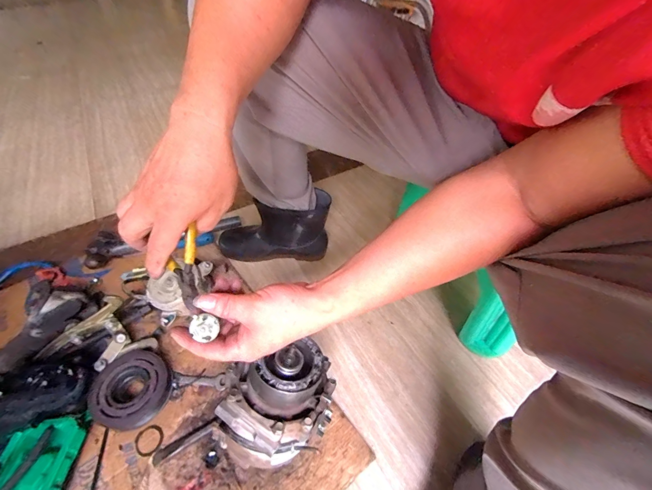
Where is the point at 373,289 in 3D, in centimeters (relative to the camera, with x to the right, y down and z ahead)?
(4.6, 4.3, 30.0)

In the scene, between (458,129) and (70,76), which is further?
(70,76)

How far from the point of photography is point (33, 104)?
133.2cm

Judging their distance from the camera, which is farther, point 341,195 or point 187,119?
point 341,195

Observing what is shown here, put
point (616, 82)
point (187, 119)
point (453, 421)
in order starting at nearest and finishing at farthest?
point (616, 82) → point (187, 119) → point (453, 421)

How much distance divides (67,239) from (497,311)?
0.97 m

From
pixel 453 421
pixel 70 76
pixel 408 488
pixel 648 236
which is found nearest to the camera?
pixel 648 236

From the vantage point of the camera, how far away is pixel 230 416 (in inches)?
13.85

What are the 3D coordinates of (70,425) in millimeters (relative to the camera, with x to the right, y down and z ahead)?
(-364, 257, 446)

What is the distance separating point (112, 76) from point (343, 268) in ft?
6.06

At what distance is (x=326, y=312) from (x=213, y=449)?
1.090 ft

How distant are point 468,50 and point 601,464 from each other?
0.28 meters

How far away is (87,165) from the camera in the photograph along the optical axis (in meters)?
1.01

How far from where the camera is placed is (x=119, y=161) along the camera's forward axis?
1.03 m

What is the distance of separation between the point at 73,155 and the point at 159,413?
0.99 meters

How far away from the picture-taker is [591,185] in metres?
0.21

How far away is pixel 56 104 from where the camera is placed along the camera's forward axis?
132.5 cm

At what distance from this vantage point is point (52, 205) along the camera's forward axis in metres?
0.87

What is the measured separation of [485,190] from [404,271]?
0.10 meters

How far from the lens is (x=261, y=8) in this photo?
0.946 ft

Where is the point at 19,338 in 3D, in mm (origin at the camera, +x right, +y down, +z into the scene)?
(-527, 161, 538)

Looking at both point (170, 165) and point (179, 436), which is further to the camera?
point (179, 436)

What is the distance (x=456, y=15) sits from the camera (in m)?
0.25
